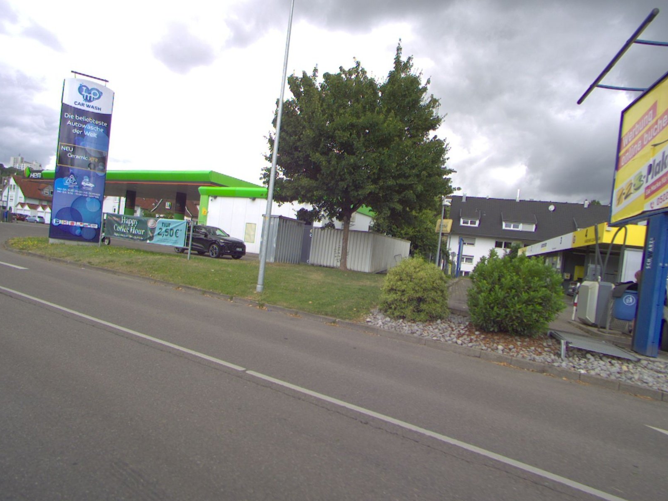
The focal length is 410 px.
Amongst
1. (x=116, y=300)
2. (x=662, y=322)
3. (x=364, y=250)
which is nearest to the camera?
(x=662, y=322)

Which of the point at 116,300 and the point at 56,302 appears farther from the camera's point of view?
the point at 116,300

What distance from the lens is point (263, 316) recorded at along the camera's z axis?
8.90 m

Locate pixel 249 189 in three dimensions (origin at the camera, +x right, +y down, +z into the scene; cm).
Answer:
(-553, -383, 2684)

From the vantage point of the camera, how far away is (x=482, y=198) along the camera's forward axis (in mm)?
67678

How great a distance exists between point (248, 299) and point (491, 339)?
5684 millimetres

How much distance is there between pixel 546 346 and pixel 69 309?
8.88 metres

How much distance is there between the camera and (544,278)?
813cm

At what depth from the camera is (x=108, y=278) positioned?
38.7 feet

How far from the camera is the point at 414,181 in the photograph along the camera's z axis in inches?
566

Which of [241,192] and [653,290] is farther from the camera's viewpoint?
[241,192]

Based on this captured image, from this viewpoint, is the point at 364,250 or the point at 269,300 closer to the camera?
the point at 269,300

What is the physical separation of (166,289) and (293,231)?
346 inches

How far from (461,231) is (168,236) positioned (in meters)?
53.2

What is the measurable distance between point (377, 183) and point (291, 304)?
21.0 feet

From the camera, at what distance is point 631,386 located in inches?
254

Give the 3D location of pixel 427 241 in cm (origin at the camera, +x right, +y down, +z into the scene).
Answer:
(566, -48, 2543)

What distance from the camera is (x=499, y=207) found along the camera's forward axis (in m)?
65.7

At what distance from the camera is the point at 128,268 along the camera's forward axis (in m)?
13.2

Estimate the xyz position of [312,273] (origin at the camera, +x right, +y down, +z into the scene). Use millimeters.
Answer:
(-785, 790, 14620)

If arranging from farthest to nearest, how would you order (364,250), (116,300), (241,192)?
(241,192)
(364,250)
(116,300)

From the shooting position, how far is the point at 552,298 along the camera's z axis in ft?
26.6

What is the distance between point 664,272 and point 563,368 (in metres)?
2.60
